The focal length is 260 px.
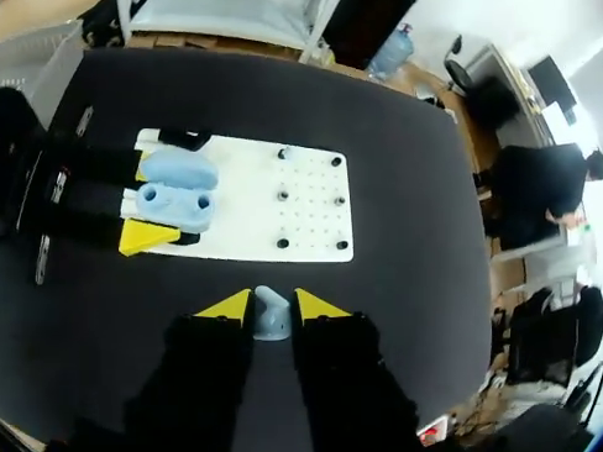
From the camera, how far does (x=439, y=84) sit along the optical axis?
196.8 centimetres

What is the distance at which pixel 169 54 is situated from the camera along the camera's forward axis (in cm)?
32.8

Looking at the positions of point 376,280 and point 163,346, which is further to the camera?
point 376,280

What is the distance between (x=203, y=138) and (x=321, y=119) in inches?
7.86

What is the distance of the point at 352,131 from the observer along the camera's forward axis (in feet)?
1.347

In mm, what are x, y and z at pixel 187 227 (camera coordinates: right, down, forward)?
(-67, 2, 144)

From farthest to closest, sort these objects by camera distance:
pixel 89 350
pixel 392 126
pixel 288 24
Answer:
pixel 288 24 > pixel 392 126 > pixel 89 350

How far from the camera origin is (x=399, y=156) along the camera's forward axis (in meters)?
0.437

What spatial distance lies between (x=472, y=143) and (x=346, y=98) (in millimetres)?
2141

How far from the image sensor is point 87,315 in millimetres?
215

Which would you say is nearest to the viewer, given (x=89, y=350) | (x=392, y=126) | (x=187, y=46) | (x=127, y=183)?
(x=127, y=183)

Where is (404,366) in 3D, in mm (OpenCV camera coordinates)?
(162, 221, 343)

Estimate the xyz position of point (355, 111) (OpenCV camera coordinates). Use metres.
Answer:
(0.099, -0.201, 0.427)

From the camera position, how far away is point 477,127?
205.0cm

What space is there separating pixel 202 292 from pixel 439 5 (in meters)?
2.241

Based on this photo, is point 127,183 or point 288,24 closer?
point 127,183

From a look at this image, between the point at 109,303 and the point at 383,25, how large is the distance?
1769 mm

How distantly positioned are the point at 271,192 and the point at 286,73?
23.0 centimetres

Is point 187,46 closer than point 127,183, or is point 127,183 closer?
point 127,183

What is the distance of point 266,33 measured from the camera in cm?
120.4

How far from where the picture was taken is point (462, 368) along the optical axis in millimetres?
384

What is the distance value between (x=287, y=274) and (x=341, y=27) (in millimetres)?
1612

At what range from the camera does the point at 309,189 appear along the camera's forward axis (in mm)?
347
